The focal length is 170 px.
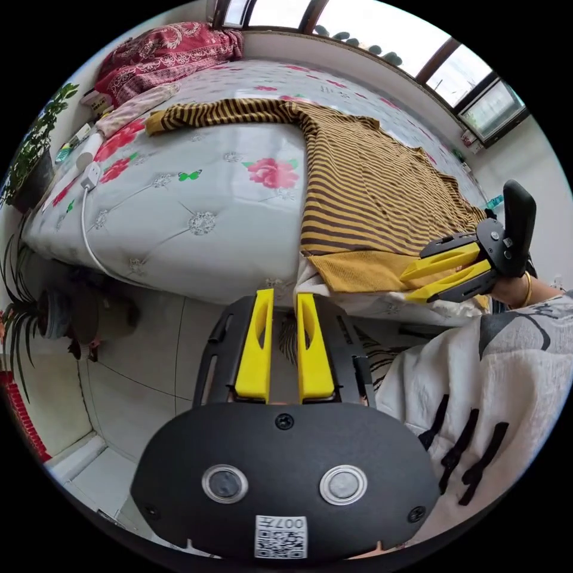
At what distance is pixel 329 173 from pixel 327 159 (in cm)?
3.2

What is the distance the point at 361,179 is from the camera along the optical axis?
0.22 meters

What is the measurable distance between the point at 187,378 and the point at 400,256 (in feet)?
3.13

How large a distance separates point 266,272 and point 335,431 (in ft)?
0.49

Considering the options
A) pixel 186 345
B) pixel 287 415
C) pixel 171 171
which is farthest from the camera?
pixel 186 345

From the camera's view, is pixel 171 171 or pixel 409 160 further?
pixel 409 160

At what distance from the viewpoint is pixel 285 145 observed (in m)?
0.22

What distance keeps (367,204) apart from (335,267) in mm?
130

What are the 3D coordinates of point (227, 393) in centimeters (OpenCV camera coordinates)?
(-2.5, 4.1, 5.8)

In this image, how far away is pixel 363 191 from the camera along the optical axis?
0.713ft

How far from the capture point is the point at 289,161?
20.9 cm

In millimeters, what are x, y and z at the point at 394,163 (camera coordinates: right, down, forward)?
(242, -295, 273)

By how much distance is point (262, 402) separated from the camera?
60 millimetres

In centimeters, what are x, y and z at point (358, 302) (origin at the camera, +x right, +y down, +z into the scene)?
(8.2, 1.4, 19.0)

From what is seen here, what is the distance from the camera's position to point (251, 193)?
17.8 cm

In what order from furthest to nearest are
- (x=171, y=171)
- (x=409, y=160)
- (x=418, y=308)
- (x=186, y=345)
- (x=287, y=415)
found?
(x=186, y=345)
(x=409, y=160)
(x=418, y=308)
(x=171, y=171)
(x=287, y=415)

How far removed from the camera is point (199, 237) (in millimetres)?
156

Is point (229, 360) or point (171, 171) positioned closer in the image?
point (229, 360)

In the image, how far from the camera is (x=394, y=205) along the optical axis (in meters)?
0.23

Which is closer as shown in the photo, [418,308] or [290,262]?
[290,262]

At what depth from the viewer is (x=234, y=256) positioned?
164 mm

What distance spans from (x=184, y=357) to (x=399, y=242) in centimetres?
93.7

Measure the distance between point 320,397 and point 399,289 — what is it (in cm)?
18.2
